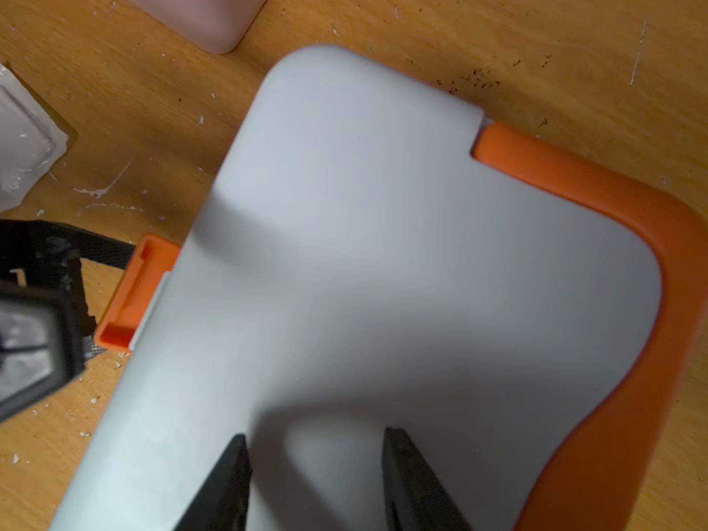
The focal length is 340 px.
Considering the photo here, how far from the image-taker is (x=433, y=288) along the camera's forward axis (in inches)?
3.92

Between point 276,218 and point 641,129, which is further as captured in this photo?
point 641,129

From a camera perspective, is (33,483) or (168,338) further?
(33,483)

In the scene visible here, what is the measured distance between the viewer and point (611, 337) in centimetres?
10.1

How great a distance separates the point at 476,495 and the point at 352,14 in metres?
0.304

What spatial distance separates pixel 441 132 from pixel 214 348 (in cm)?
8.8

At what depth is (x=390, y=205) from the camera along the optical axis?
0.329ft

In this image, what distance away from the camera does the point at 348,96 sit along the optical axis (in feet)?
0.335

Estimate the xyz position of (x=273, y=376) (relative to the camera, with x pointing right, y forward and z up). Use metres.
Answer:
(-0.023, 0.095, -0.029)

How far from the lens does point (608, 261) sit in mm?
103

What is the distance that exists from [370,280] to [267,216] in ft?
0.113

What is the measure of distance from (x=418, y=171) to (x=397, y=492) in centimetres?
7.7

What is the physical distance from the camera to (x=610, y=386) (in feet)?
0.330

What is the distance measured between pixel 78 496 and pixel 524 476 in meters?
0.124

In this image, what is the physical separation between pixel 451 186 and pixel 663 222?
0.189 feet

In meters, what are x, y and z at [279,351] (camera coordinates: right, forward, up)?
(-0.022, 0.095, -0.023)

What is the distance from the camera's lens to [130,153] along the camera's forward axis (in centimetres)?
25.1

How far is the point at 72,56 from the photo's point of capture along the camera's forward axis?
0.831 ft

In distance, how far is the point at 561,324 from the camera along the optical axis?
0.101 meters

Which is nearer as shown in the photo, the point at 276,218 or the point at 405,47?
the point at 276,218

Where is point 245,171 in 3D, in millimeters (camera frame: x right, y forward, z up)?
(-33, 98, 26)
